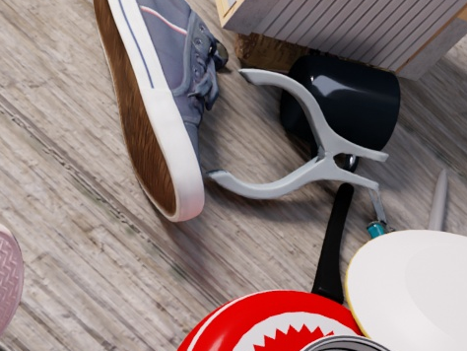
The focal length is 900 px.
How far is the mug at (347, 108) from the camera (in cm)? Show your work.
Edge pixels: (278, 102), (400, 102)
Actual span ≈ 11.8 cm
Apparent span = 400 - 278 = 122 px
Depth = focal length · actual span / apparent span = 900 · 11.8 / 122 = 87.0 cm
